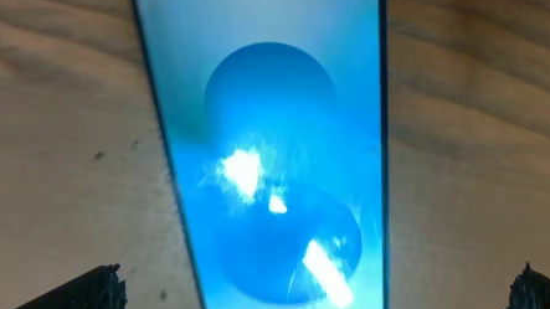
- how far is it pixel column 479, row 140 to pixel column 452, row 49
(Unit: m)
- approx. 0.036 metres
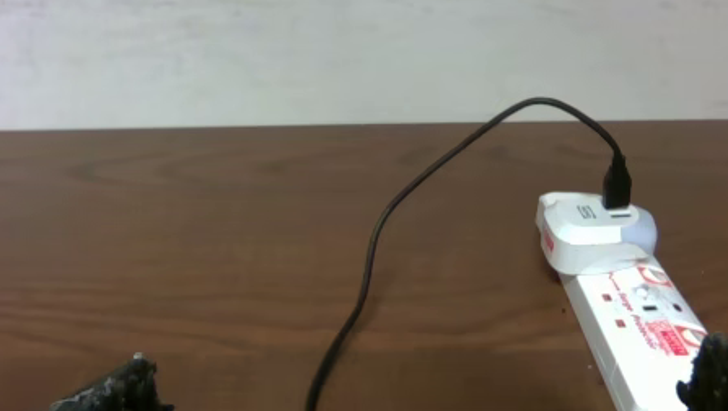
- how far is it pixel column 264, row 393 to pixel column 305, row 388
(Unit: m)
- approx. 0.022 metres
